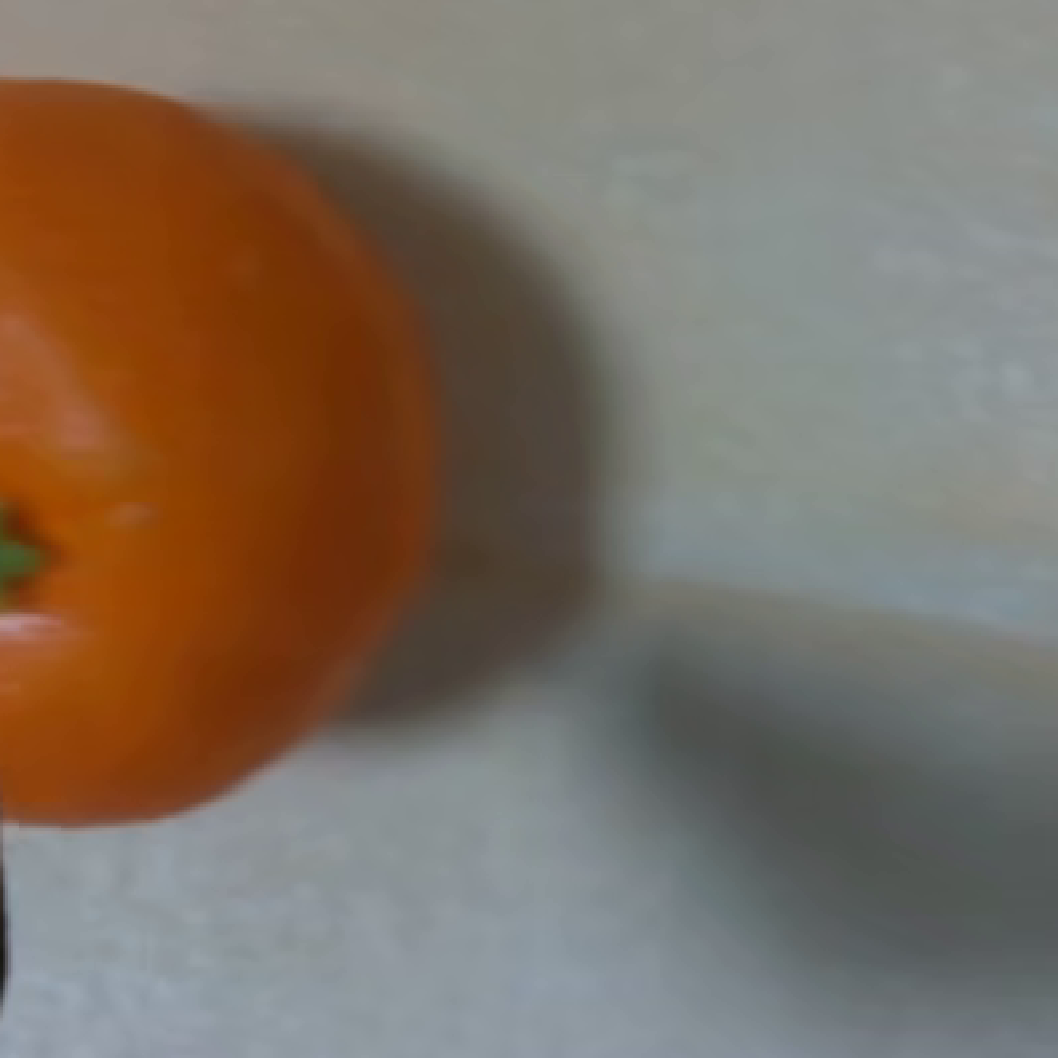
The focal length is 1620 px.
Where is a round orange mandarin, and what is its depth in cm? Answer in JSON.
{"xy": [38, 444], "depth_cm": 14.2}
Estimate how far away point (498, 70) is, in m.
0.186
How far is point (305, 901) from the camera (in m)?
0.212
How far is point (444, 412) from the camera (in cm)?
19.5
